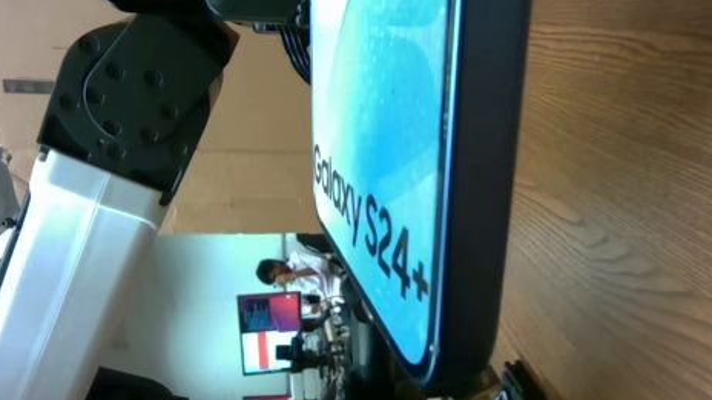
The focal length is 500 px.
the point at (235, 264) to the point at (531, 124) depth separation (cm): 337.2
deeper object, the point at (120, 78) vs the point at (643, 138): point at (643, 138)
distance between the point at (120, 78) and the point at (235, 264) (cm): 382.6
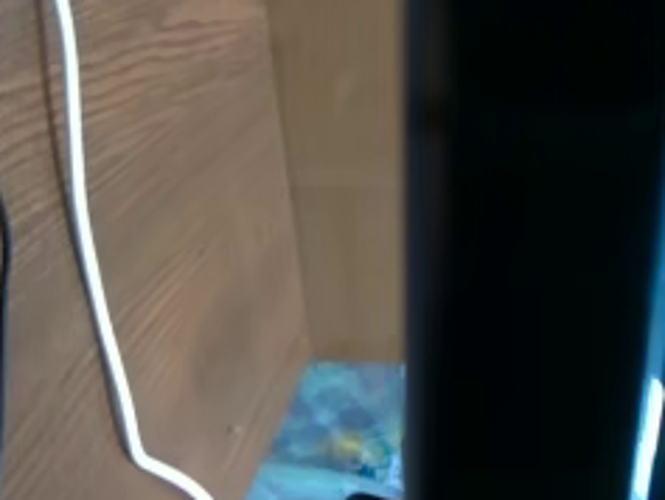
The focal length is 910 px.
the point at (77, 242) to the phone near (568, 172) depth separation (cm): 51.2
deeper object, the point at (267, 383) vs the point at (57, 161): point at (267, 383)
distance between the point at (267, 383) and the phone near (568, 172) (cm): 86.7
